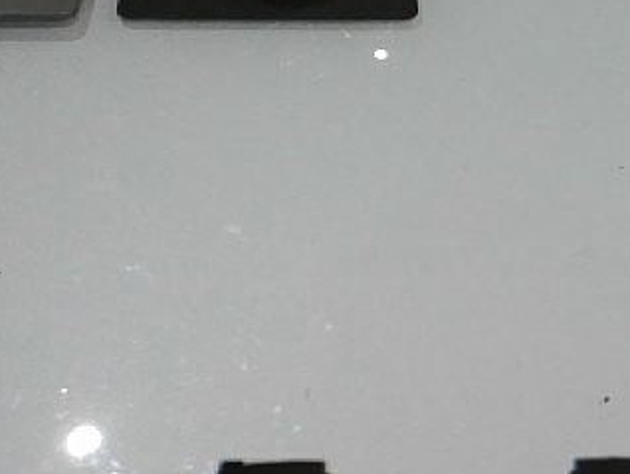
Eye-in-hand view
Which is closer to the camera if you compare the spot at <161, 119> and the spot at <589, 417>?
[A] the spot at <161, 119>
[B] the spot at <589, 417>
[B]
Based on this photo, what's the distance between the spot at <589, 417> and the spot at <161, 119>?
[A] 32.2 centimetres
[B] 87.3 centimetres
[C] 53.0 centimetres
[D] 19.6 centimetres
[A]
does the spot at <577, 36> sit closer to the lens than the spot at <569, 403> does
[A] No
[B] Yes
[A]
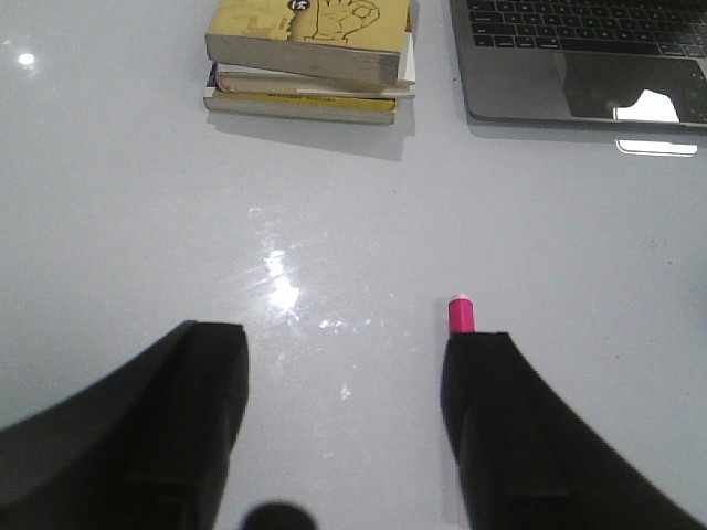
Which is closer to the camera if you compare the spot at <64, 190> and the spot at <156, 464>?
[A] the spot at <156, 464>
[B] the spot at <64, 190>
[A]
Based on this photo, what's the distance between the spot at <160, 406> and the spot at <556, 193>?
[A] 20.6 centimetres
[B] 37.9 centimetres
[B]
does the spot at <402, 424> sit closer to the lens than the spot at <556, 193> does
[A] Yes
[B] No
[A]
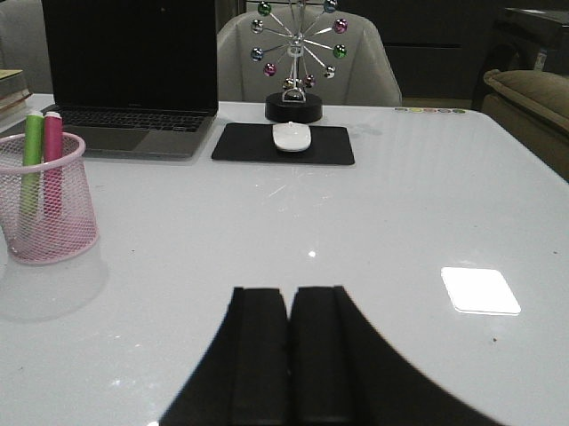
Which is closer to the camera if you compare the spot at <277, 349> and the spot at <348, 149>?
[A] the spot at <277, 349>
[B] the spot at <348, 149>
[A]
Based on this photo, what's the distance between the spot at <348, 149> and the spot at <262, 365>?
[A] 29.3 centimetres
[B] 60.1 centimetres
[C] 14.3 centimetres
[B]
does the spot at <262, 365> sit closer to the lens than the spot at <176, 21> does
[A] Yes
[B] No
[A]
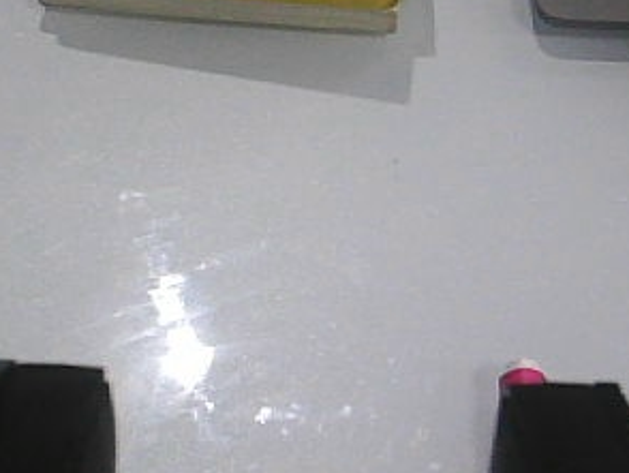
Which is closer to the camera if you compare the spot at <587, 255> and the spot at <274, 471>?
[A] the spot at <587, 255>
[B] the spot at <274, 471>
[B]
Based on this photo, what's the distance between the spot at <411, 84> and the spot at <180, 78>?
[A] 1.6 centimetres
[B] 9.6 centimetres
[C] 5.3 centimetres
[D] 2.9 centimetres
[B]
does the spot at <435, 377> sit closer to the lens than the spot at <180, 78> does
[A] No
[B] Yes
[B]
